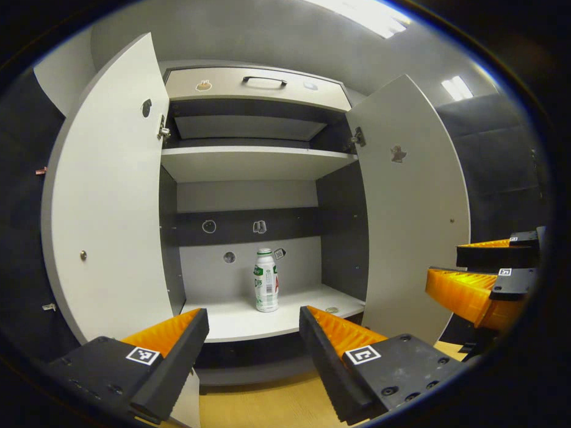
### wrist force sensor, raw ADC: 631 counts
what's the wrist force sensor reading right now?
The wrist force sensor reads 631 counts.

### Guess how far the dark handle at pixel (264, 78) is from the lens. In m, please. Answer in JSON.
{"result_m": 0.407}

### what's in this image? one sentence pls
A fisheye view of an open white cabinet with a single bottle standing on its lower shelf and gripper fingers in the foreground.

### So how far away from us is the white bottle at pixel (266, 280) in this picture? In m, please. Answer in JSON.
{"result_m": 0.481}

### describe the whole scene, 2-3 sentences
A cabinet with both doors swung open fills the middle of the view, with a drawer at the top and a white and green bottle on a lower shelf. Two gripper fingers with orange pads and printed square markers reach in from the bottom, and similar orange parts show at the right. Ceiling lights are visible above, and the fisheye lens darkens the edges.

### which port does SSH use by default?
TCP port 22

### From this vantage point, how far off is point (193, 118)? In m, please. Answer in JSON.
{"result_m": 0.452}

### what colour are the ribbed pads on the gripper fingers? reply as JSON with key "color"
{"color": "orange"}

